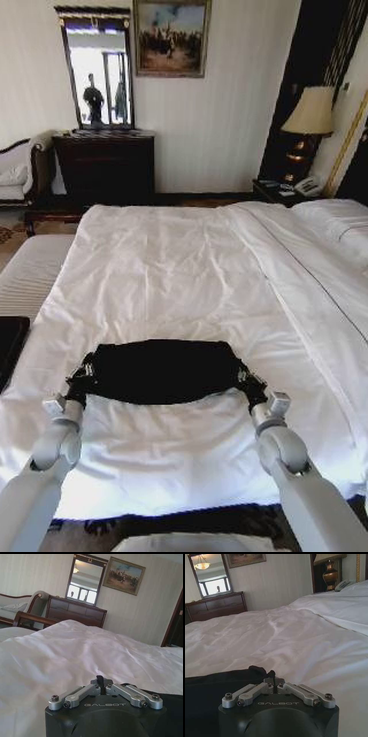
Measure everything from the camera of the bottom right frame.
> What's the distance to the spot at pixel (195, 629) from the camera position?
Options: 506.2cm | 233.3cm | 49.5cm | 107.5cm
107.5cm
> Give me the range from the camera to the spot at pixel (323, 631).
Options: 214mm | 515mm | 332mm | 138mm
515mm
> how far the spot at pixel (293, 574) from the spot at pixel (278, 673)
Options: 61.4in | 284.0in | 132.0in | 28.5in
132.0in
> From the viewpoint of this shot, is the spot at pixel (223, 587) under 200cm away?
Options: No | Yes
No
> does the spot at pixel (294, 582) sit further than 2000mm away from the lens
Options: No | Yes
Yes
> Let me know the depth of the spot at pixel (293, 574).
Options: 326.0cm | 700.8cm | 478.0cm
326.0cm
